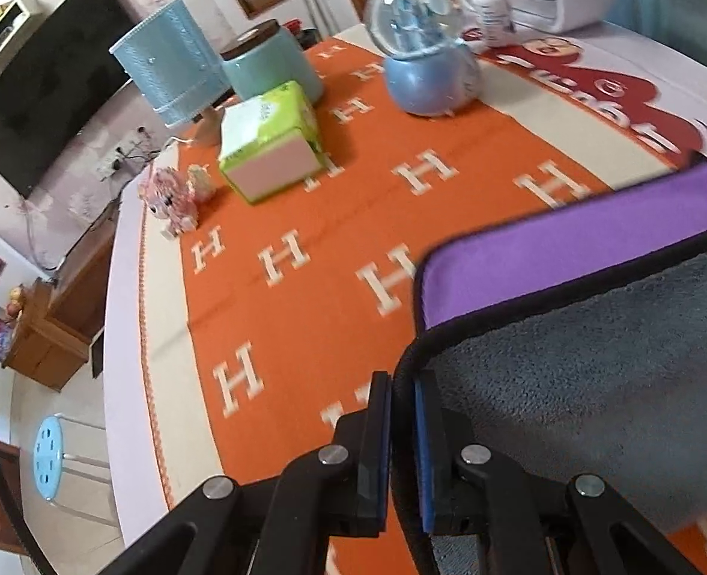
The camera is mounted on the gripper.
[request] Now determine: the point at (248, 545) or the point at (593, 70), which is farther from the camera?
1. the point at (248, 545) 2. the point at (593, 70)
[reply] 2
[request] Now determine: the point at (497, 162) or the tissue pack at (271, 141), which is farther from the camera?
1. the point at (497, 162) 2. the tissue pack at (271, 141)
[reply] 2
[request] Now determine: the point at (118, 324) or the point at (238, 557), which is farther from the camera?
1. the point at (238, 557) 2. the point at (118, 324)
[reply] 2
